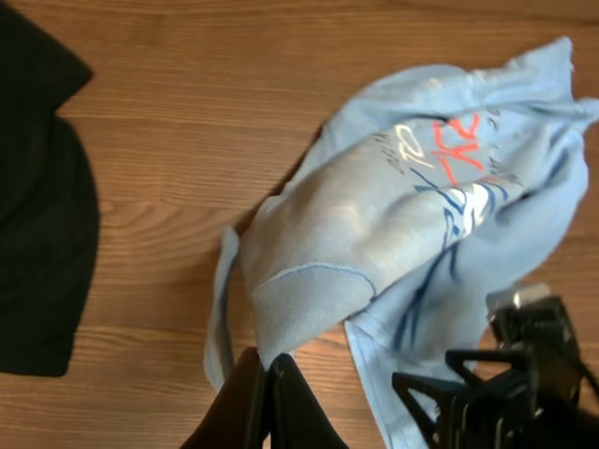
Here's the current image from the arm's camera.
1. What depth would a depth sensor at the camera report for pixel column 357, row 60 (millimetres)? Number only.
458
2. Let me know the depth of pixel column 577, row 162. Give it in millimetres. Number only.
439
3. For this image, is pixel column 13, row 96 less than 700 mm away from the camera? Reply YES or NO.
YES
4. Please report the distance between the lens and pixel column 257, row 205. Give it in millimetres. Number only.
419
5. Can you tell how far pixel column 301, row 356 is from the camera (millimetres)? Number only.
407
